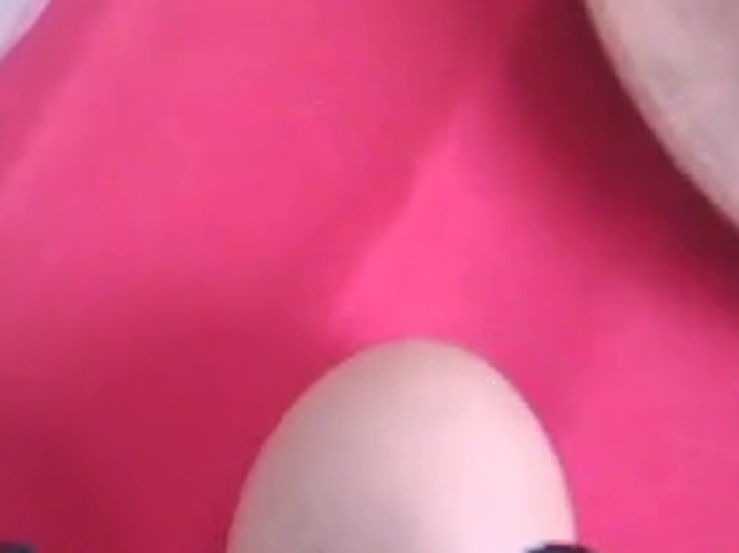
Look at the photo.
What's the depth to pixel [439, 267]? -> 187 millimetres
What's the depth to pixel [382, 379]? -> 157 millimetres
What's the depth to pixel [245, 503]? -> 161 millimetres
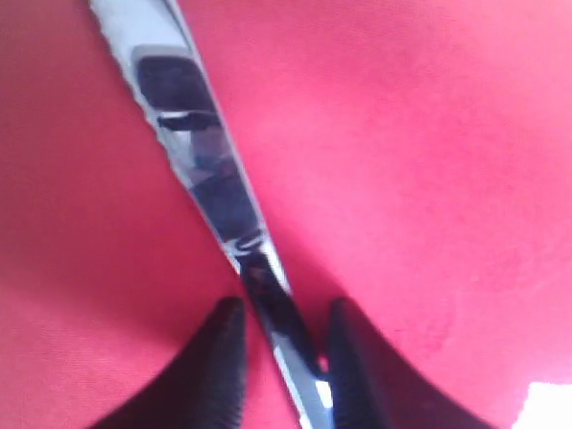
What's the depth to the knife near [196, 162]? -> 99 millimetres
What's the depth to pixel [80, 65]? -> 92 millimetres
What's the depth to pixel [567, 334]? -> 117 millimetres
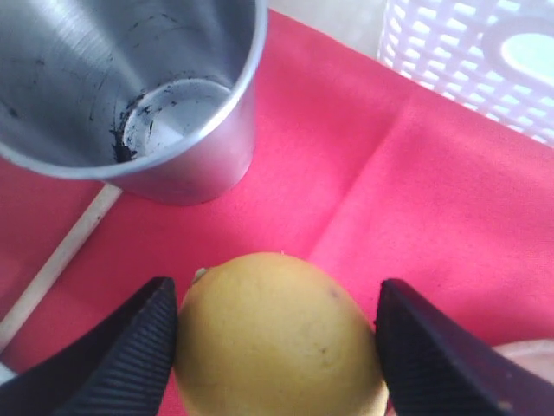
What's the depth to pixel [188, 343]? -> 108 millimetres
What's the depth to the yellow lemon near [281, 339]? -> 99 millimetres
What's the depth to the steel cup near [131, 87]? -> 174 millimetres
